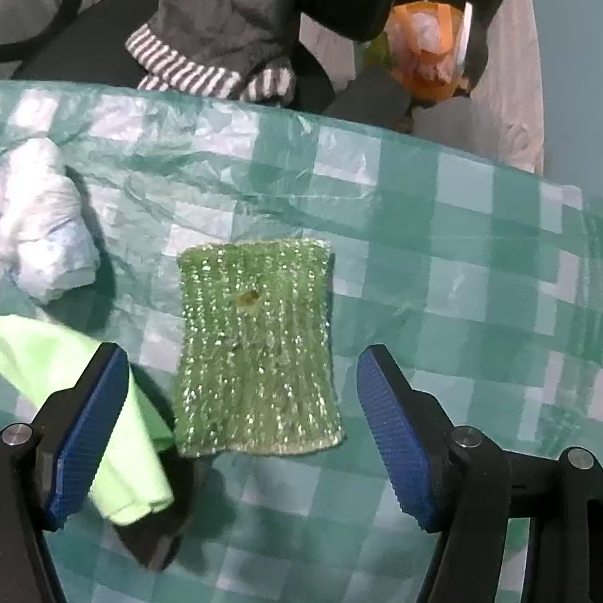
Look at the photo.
What's the glittery green scrubber's width? Tell me briefly. About 0.071m.
